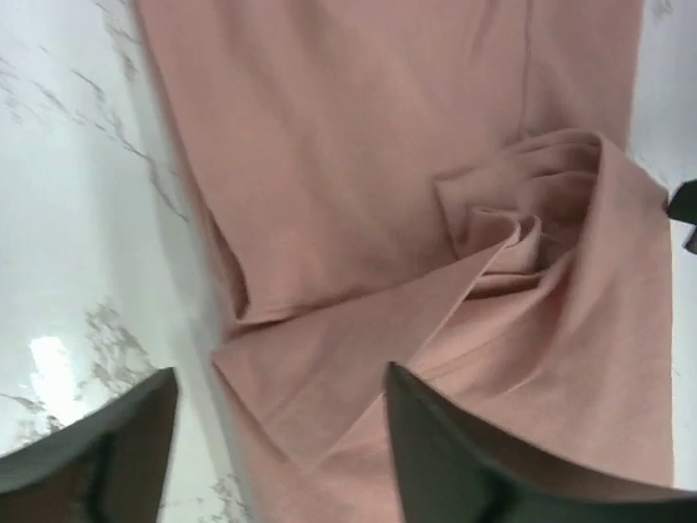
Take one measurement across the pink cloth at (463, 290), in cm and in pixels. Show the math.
True size ~ 19.3 cm
Opposite edges: (228, 320), (670, 265)
Apparent size = sqrt((670 - 228)**2 + (320 - 265)**2) = 445 px
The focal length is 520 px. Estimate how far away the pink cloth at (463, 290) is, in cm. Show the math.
Depth = focal length * true size / apparent size = 520 * 19.3 / 445 = 22.6 cm
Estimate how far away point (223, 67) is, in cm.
21.0
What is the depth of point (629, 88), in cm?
26.5
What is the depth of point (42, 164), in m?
0.20
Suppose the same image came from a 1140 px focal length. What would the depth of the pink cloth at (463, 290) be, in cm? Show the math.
Depth = focal length * true size / apparent size = 1140 * 19.3 / 445 = 49.4 cm
